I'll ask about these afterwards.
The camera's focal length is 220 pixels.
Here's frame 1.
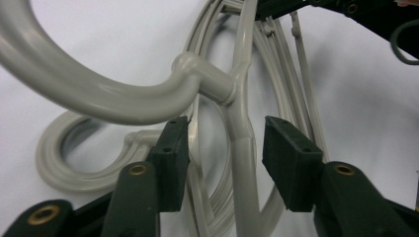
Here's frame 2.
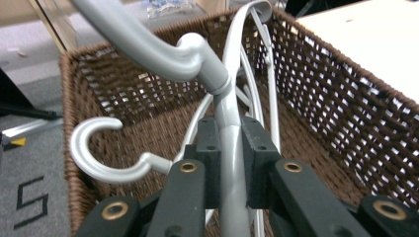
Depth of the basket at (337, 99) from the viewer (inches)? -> ~9.0 in
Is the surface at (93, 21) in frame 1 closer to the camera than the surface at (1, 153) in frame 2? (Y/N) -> Y
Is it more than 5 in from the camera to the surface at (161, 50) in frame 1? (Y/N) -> Y
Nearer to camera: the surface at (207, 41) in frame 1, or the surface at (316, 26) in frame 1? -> the surface at (207, 41) in frame 1
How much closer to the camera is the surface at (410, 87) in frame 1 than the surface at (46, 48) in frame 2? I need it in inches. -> 55.7 in
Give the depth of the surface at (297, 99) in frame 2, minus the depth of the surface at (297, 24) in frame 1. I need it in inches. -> 2.2 in
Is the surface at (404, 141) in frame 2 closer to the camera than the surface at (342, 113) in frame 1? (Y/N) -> Y
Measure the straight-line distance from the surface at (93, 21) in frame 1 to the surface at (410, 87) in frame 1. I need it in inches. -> ~15.6 in
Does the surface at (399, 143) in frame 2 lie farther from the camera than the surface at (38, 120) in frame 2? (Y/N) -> N
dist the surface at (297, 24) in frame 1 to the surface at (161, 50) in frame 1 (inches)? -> ~6.0 in
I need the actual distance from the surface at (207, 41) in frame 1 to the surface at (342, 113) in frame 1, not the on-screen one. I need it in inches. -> ~6.5 in
